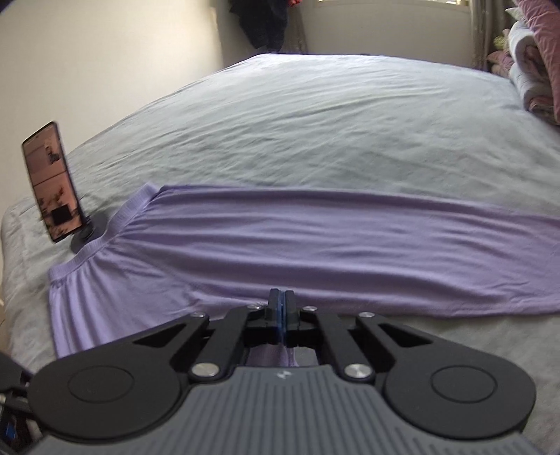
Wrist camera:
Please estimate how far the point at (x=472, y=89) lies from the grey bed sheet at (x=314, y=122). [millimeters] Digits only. 619
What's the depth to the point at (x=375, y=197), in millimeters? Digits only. 268
